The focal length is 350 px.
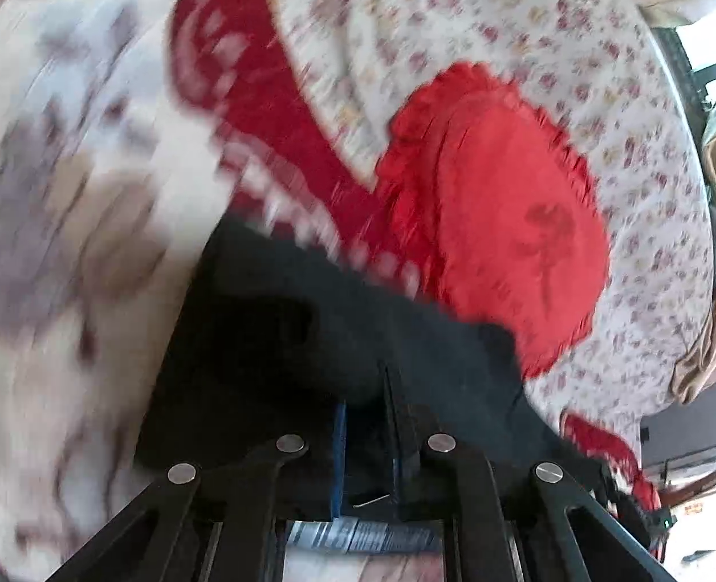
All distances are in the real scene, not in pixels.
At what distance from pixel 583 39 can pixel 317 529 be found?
669mm

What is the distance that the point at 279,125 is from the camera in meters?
0.276

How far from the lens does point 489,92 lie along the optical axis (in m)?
0.375

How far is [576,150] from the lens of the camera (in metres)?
0.439

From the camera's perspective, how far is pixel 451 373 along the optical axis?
260 mm

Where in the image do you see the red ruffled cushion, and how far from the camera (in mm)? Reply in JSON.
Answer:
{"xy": [509, 206], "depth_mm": 339}

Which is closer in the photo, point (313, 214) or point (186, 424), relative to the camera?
point (186, 424)

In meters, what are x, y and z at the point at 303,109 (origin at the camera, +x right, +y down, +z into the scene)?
(-0.052, -0.171, 0.297)

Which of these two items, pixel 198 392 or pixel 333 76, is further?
pixel 333 76

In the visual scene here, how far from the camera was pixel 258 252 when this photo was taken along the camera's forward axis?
156 mm

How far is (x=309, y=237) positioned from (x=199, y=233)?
0.276 feet

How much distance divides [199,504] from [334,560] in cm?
15.7

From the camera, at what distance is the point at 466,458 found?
0.073 metres

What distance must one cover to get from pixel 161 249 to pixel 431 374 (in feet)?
0.629

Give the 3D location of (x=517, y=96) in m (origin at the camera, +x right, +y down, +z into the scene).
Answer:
(0.227, -0.279, 0.410)

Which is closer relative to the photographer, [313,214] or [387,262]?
[313,214]

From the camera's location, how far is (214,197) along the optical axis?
0.668 ft

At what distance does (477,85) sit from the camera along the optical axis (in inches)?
14.98

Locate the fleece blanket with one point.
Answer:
[52, 218]
